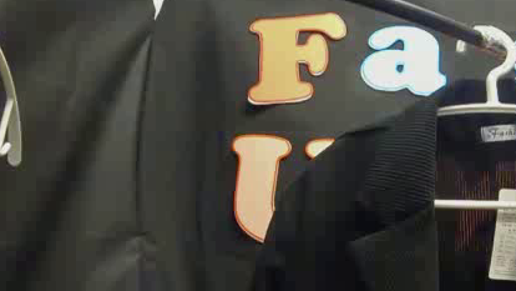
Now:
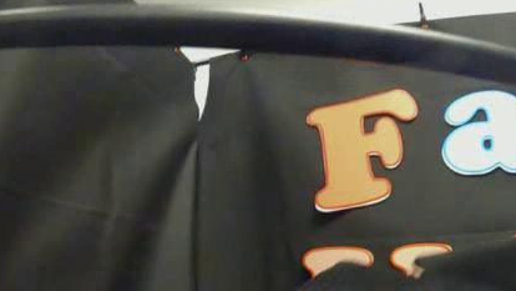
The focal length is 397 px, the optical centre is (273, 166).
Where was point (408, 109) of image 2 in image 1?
[338, 30]
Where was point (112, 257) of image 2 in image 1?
[71, 131]
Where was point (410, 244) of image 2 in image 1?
[323, 138]
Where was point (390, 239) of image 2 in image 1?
[307, 133]
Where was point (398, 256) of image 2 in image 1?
[311, 147]
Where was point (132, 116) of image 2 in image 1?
[99, 12]
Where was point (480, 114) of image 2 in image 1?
[398, 43]
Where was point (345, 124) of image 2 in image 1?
[283, 35]
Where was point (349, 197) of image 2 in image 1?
[277, 94]
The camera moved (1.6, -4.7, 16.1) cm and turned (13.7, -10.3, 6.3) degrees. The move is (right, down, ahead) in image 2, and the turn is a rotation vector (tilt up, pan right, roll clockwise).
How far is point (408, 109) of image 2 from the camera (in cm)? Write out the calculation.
Same point in image 1: (338, 30)
Lens distortion: too large to triangulate
Depth by eye ≈ 87.4 cm
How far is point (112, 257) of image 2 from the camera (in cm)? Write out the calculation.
Same point in image 1: (71, 131)
Lens distortion: too large to triangulate
Depth by eye ≈ 73.3 cm
